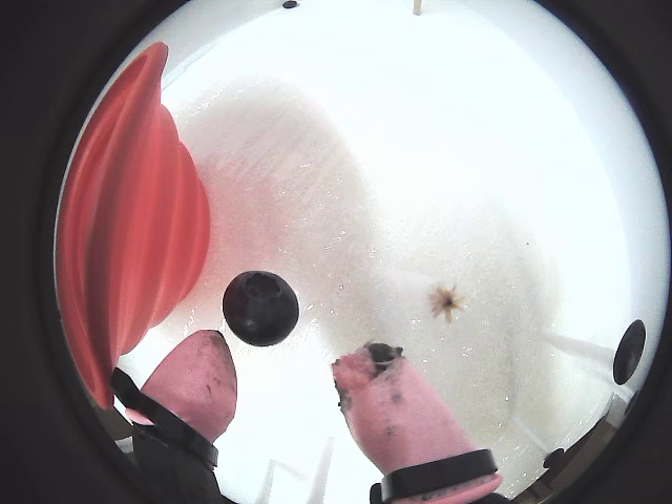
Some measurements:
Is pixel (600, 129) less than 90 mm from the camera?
No.
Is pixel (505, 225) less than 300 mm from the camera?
Yes.
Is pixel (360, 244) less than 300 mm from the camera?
Yes.
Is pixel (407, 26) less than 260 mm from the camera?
Yes.
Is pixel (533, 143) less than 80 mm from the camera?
No.
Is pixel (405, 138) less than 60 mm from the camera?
No.
